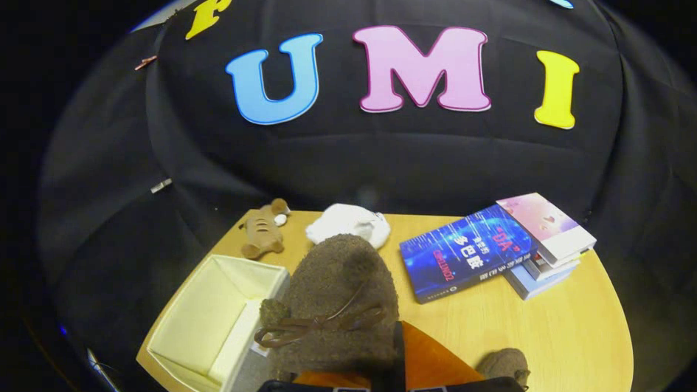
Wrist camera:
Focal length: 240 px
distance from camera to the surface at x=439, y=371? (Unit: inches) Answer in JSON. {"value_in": 2.7}
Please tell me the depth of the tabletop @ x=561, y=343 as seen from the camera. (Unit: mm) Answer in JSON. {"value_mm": 221}
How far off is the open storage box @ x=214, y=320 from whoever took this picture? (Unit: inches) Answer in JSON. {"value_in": 14.9}
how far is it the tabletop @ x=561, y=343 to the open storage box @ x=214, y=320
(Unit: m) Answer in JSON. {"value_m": 0.682}
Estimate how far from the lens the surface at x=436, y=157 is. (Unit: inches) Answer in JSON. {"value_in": 26.4}
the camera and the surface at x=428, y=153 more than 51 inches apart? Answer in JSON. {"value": false}
